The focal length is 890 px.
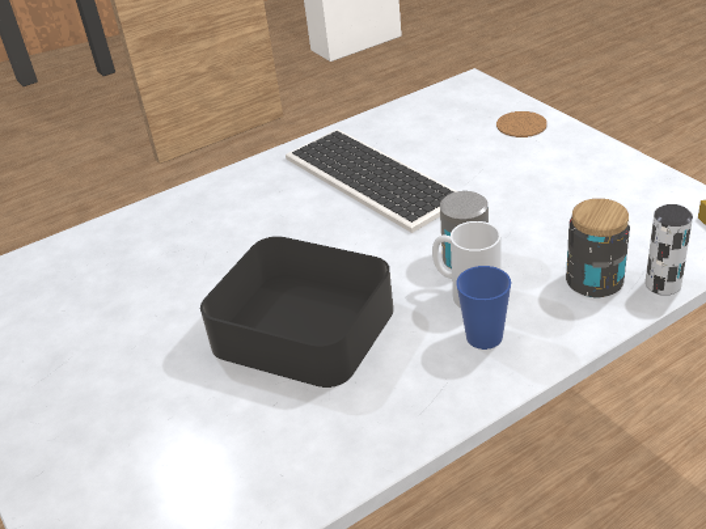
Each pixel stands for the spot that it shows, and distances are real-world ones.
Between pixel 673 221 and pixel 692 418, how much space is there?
0.816 meters

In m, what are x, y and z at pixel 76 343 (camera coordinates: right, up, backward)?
(-0.412, -0.119, -1.352)

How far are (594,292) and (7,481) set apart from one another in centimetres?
84.2

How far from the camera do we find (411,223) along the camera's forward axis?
1487 mm

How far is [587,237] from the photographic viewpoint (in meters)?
1.247

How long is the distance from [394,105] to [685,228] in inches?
31.05

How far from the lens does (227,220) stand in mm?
1574

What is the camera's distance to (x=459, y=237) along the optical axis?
130.5 centimetres

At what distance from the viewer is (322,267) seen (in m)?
1.378

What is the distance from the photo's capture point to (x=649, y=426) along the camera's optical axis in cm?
187.0

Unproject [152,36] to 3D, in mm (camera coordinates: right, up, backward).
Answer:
(-606, 693, -2740)

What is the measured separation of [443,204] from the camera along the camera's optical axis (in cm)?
135.0

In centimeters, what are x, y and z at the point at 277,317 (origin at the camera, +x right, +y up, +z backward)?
(-11.4, -8.0, -134.7)

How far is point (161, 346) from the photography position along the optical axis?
132.7cm

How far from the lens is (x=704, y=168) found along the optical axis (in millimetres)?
2629

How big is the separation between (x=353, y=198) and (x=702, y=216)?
596mm

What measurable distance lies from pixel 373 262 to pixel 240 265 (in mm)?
201
